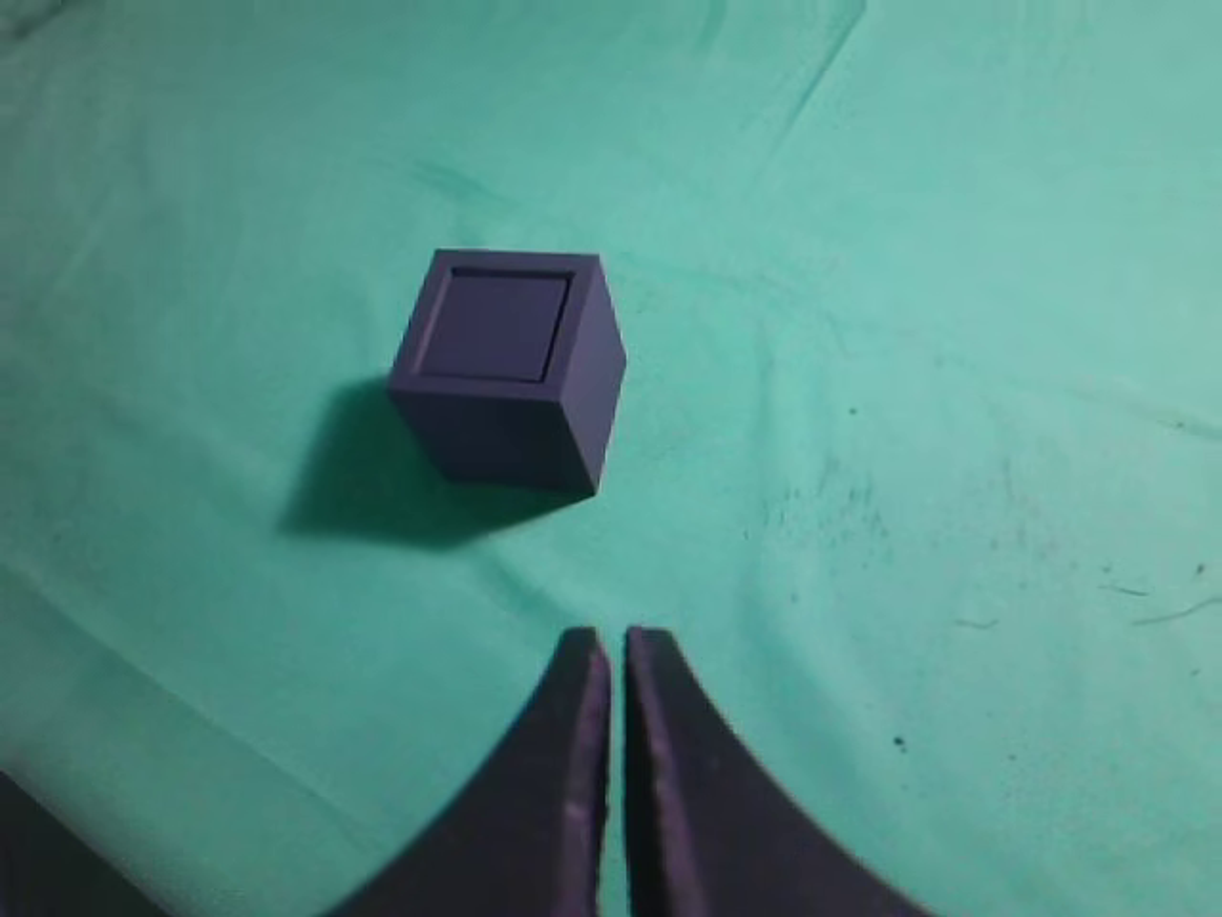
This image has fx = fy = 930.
Prompt: Set the gripper width for the box: how wide is it?
Response: 11.3 cm

Prompt: So how far away from us is the box in this picture?
Response: 42.4 cm

